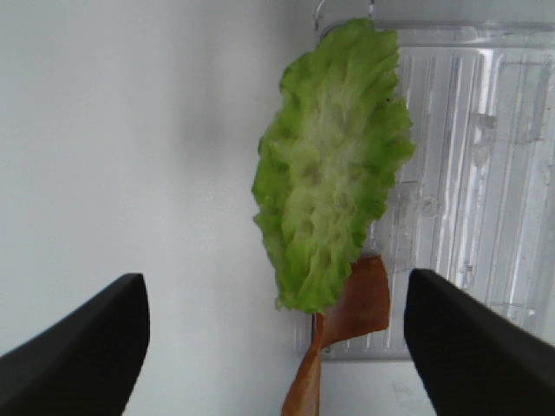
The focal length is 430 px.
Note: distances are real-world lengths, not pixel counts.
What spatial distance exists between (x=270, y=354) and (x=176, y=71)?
0.16 m

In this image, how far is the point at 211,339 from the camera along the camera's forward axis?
0.781ft

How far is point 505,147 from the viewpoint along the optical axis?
0.22 meters

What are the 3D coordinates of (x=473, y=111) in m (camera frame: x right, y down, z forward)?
(0.097, -0.038, 0.211)

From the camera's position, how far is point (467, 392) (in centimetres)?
8.9

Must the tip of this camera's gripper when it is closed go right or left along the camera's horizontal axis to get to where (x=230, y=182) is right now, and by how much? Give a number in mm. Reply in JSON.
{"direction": "left", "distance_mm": 23}

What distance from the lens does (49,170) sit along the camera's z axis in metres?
0.21

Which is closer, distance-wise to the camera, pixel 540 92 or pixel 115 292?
pixel 115 292

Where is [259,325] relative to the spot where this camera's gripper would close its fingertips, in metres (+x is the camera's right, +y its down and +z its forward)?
(-0.009, 0.044, 0.117)

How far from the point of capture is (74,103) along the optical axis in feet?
0.66

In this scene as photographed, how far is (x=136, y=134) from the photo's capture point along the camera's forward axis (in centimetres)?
20.7

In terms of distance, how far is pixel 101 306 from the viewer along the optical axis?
96mm

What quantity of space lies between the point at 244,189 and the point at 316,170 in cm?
6.9

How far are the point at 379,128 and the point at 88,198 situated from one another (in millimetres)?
146

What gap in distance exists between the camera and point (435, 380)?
10.4cm

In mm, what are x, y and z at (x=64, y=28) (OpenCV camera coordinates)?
(-95, -72, 194)

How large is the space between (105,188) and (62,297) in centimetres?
6.5

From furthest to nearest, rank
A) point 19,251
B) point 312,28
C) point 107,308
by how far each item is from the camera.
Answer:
point 19,251
point 312,28
point 107,308

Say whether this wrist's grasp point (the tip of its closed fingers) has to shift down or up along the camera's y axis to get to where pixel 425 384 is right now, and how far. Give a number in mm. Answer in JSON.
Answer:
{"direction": "down", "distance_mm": 18}

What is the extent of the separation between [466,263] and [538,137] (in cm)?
7.4

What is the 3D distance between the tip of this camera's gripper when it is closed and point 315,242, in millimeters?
43

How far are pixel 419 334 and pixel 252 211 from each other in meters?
0.12

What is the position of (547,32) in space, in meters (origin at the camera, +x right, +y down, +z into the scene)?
(0.128, -0.074, 0.203)

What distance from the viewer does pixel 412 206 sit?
22.3 centimetres

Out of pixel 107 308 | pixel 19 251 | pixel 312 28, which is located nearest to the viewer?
pixel 107 308

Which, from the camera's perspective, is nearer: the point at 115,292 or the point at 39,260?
the point at 115,292

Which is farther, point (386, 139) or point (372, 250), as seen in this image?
point (372, 250)
